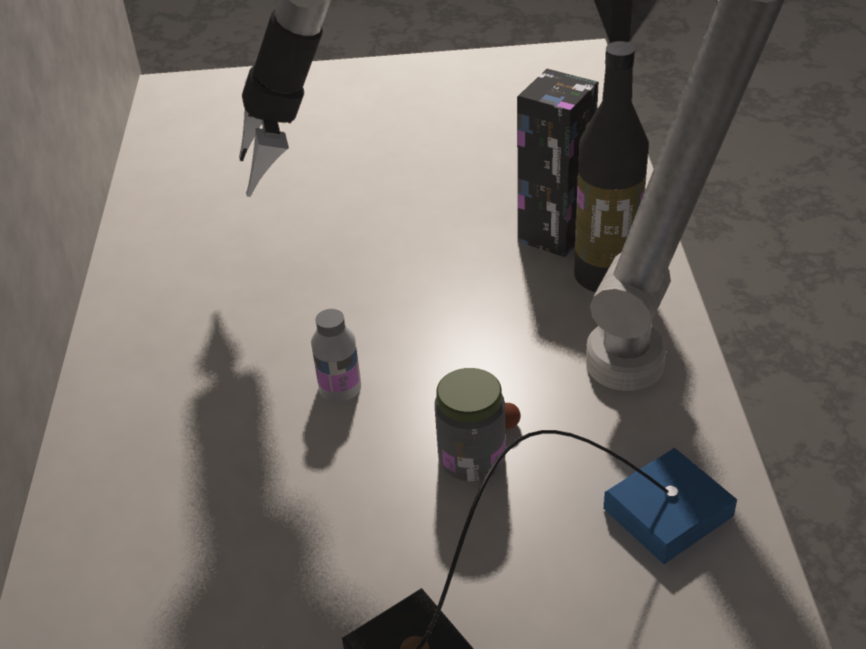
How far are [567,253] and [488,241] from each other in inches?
4.06

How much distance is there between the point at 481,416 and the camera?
3.491ft

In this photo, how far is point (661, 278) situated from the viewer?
3.703 feet

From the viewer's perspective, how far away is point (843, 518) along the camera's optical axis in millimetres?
1933

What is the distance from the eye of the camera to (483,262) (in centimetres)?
138.6

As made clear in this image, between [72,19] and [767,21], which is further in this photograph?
[72,19]

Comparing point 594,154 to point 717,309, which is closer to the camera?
point 594,154

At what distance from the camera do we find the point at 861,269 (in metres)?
2.423

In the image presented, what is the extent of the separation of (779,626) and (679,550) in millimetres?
109

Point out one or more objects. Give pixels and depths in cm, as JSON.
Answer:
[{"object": "box", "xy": [551, 158], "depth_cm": 130.1}, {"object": "bottle", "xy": [336, 357], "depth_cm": 117.6}]

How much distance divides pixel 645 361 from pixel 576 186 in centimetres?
25.6

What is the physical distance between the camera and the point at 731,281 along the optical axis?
7.921 ft

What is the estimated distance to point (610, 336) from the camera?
1.191m

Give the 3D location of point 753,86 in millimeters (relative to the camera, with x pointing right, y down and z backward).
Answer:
(861, -640, -3007)

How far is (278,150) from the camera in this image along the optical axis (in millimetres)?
1222

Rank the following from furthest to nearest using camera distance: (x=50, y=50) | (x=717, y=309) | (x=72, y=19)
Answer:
1. (x=717, y=309)
2. (x=72, y=19)
3. (x=50, y=50)

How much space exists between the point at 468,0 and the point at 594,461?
2.599 meters

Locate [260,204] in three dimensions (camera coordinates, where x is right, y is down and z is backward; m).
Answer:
(-0.232, -0.162, -1.504)
